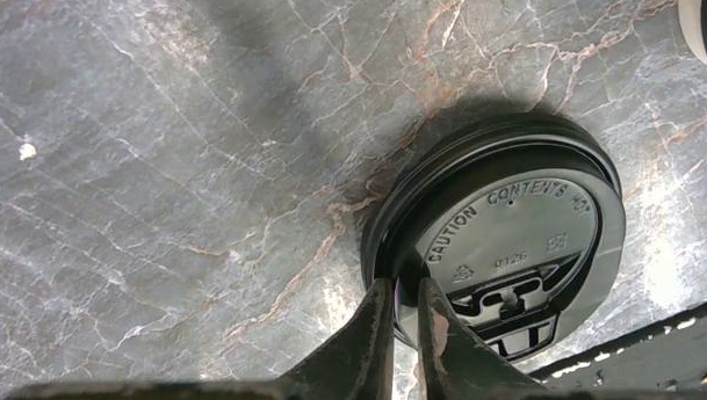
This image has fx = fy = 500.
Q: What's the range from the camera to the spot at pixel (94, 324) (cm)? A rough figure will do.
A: about 17 cm
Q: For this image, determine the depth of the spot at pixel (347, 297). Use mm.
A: about 174 mm
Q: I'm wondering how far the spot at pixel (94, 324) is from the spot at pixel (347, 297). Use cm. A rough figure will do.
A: about 8 cm
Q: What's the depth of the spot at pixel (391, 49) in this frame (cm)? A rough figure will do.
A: about 13 cm
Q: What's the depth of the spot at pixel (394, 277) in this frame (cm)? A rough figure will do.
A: about 15 cm
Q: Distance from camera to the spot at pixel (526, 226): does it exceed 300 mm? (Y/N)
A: N
